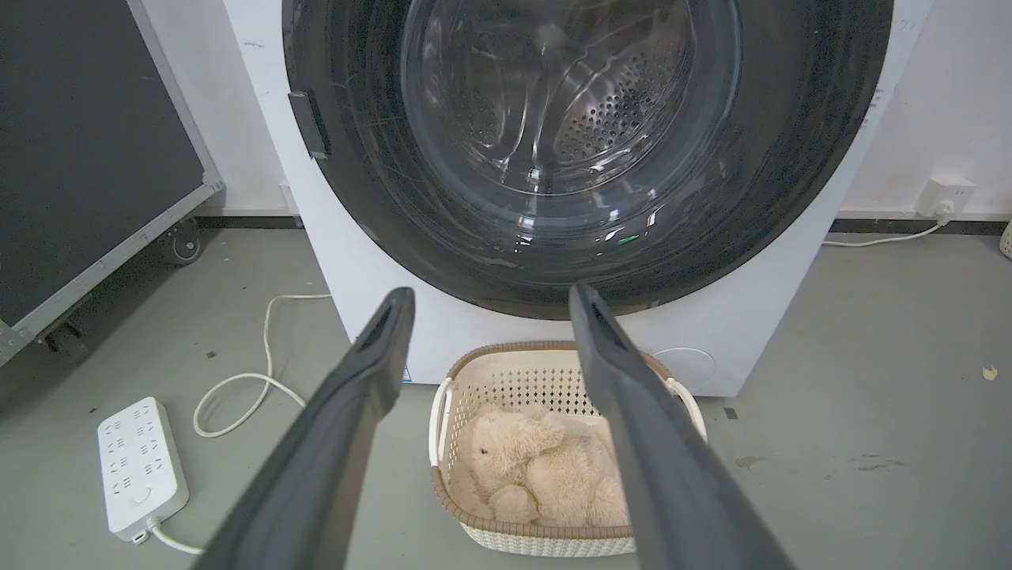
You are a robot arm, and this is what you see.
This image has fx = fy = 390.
Measured from the camera, the cream basket at (515, 374) is 57 cm away.
The estimated width of the power strip at (145, 489) is 11 cm.
The power strip at (145, 489) and the white washing machine at (535, 147) differ in depth, and the closer of them is the white washing machine.
From the cream basket at (515, 374) to the power strip at (145, 489) it is 56 cm.
